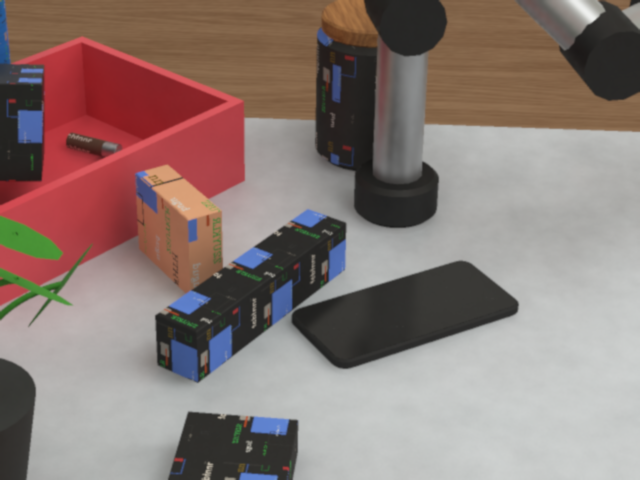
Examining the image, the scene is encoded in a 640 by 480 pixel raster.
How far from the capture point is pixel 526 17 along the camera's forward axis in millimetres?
3340

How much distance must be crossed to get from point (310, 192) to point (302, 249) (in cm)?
17.2

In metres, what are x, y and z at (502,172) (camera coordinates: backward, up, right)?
(-1.318, 0.059, 0.158)

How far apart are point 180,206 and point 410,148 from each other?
7.99 inches

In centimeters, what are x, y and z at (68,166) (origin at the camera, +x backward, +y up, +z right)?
(-130.8, 6.3, -21.7)

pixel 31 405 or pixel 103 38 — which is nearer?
pixel 31 405

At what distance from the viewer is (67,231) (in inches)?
45.32

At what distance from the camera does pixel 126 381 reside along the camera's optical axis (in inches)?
41.13

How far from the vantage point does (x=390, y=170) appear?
1218 millimetres

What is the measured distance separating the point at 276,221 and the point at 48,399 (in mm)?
287

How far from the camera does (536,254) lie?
1200 mm

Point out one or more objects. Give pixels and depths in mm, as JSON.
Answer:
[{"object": "battery", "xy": [92, 145], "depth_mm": 1319}]

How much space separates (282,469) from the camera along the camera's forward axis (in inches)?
36.35

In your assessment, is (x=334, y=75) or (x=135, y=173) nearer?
(x=135, y=173)

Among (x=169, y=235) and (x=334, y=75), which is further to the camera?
(x=334, y=75)

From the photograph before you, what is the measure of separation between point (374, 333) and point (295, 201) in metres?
0.216

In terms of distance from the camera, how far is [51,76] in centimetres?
134.6

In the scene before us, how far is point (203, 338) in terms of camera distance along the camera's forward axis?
103.1 cm
